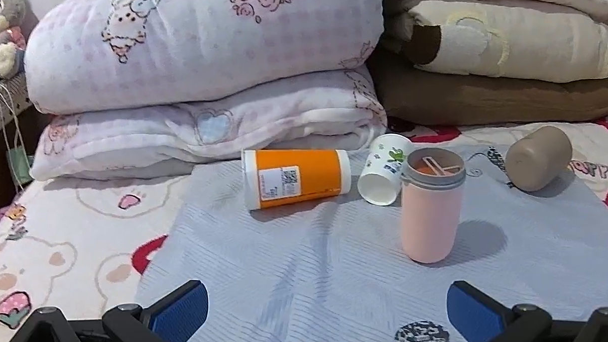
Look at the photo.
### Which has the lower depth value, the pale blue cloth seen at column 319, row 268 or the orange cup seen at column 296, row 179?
the pale blue cloth

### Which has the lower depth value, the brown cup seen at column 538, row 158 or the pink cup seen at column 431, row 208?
the pink cup

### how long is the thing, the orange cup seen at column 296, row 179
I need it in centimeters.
approx. 13.9 cm

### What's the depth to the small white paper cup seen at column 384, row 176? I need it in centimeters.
approx. 47.0 cm

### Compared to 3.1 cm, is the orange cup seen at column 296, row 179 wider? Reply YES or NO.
YES

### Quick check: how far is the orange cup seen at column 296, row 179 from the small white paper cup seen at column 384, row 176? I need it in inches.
approx. 4.4 in

